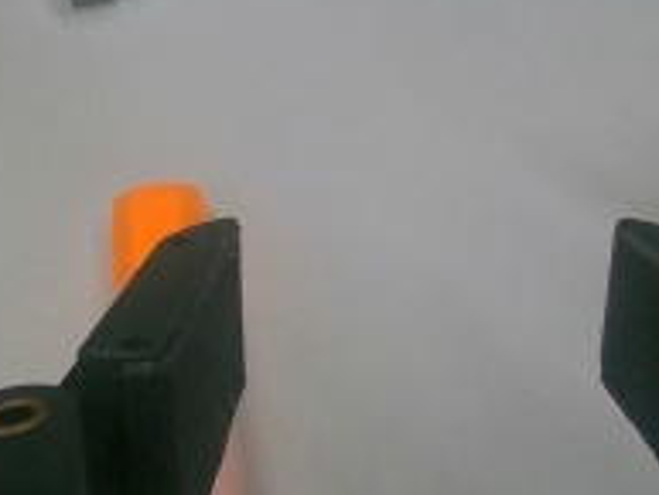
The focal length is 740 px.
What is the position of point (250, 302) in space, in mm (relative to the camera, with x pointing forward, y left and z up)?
(209, 22, -15)

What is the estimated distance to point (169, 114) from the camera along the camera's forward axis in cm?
26.0

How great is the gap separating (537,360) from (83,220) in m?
0.139

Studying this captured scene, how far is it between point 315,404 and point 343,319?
0.088 ft

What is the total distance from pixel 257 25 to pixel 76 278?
135mm

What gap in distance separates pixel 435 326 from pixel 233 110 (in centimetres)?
11.0

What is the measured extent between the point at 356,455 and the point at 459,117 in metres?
0.132

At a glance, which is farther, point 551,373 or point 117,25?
point 117,25

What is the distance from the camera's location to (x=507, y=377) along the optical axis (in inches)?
7.63

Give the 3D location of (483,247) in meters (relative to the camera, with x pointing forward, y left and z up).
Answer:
(0.222, -0.046, 0.000)

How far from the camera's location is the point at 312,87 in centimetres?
27.2

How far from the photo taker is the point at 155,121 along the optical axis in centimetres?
25.8

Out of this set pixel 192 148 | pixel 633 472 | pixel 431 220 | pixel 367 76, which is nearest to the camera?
pixel 633 472

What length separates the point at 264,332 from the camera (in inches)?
7.96

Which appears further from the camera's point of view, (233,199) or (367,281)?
(233,199)

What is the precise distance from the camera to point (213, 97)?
0.876ft

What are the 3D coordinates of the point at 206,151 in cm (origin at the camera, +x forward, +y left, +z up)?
(24.8, 4.1, 3.2)

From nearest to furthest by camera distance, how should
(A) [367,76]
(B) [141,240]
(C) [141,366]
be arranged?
(C) [141,366]
(B) [141,240]
(A) [367,76]

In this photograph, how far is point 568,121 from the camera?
0.856 ft

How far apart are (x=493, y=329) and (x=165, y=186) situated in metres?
0.101

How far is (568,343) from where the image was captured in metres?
0.201

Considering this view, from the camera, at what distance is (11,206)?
0.232 m

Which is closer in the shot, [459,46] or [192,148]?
[192,148]
